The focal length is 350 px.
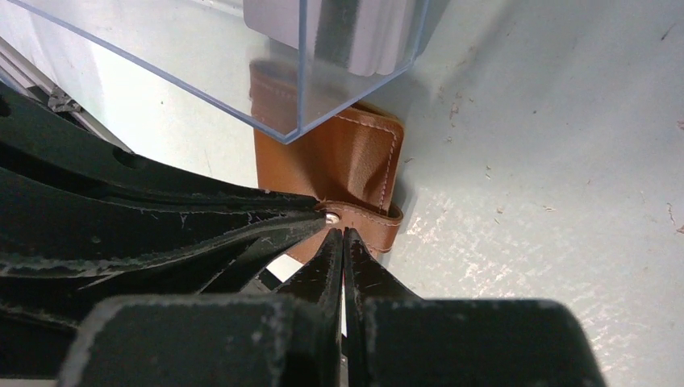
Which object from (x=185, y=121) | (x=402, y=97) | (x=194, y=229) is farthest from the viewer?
(x=185, y=121)

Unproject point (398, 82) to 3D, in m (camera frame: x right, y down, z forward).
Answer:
(0.020, -0.042, 0.128)

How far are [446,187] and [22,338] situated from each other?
0.132m

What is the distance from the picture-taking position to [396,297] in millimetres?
77

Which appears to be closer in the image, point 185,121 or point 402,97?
point 402,97

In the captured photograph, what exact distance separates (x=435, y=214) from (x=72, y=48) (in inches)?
12.47

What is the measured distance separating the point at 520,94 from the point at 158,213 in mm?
113

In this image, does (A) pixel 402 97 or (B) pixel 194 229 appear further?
(A) pixel 402 97

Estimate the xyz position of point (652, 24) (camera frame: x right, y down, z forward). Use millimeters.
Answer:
(74, -41, 83)

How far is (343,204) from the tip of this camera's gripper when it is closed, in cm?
1.4

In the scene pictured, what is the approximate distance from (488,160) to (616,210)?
0.041 metres

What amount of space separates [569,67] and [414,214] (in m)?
0.080

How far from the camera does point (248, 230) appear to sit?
119 mm

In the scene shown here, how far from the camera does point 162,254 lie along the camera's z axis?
0.091m

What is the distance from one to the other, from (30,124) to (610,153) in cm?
15.2

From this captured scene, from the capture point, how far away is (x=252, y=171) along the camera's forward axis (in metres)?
0.213

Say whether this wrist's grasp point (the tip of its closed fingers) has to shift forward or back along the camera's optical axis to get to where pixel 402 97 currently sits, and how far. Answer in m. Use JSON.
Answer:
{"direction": "back", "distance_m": 0.019}

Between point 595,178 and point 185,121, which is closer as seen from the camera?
point 595,178

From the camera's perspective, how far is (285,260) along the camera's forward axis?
244mm

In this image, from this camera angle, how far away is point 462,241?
148mm

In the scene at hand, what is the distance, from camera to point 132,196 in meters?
0.095

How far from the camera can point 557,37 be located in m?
0.094

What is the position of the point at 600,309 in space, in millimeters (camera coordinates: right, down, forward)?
(94, 42, 126)

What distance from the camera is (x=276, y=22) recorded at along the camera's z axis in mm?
122

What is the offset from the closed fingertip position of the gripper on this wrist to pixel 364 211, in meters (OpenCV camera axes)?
(0.009, -0.010, 0.001)

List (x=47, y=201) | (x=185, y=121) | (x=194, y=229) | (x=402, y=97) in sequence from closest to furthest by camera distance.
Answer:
(x=47, y=201) → (x=194, y=229) → (x=402, y=97) → (x=185, y=121)

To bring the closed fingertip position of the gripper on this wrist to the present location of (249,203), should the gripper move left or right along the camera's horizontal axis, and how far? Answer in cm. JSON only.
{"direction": "left", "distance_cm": 3.4}
